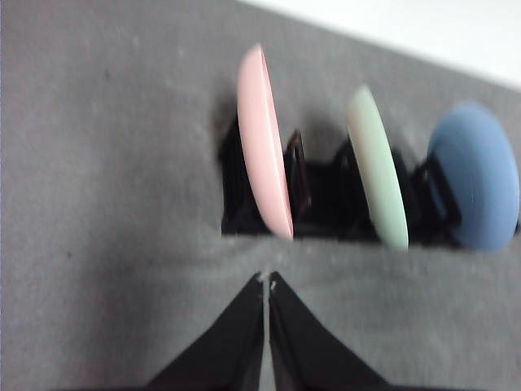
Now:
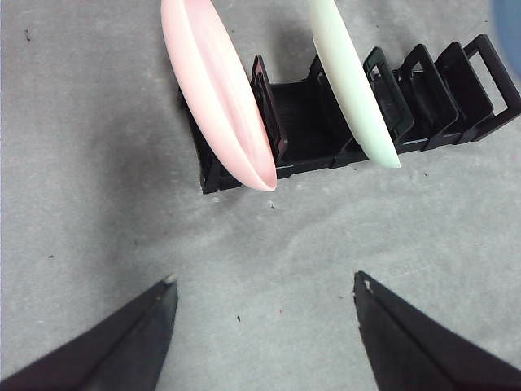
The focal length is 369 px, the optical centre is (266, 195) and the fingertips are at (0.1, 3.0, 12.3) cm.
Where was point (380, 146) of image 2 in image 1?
[395, 224]
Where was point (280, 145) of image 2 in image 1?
[302, 206]
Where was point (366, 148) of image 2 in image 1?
[380, 226]
